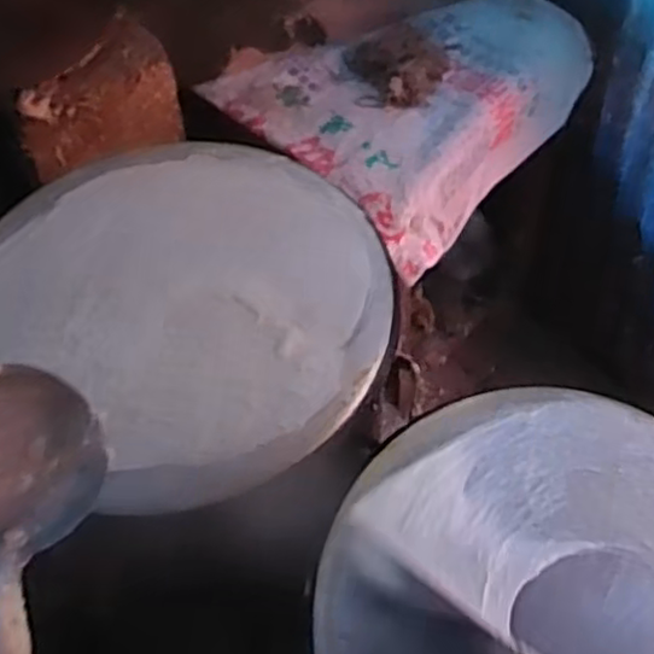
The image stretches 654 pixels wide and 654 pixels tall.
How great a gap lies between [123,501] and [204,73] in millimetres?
646

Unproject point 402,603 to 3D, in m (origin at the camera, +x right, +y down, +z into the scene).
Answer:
(0.058, 0.206, 0.601)

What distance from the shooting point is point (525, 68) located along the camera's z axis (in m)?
1.052

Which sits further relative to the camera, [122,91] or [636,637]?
[122,91]

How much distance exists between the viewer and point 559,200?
1.456 metres

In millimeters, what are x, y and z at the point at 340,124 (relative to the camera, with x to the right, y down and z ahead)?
(21, -258, 1027)

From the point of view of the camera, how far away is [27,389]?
1.431 ft

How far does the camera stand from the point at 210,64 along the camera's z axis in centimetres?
107.3

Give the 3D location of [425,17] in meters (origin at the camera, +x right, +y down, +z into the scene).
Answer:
(0.142, -0.442, 1.131)

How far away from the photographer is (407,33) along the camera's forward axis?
1.083 meters

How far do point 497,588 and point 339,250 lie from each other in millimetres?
327

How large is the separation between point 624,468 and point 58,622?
72.8 centimetres

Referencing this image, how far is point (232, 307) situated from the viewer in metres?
0.708

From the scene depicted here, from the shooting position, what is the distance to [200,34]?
105.4cm

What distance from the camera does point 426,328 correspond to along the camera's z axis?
1505 mm

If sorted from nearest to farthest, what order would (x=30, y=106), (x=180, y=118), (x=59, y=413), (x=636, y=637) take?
(x=59, y=413) < (x=636, y=637) < (x=30, y=106) < (x=180, y=118)

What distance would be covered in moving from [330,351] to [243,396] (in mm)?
81

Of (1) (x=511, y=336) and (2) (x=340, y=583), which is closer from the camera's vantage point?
(2) (x=340, y=583)

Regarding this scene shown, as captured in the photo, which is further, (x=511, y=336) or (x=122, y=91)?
(x=511, y=336)

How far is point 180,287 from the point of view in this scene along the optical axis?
2.343ft

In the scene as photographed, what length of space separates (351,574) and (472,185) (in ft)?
1.968

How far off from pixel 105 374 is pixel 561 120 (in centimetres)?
76.9

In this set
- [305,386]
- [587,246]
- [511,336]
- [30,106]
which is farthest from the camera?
[511,336]
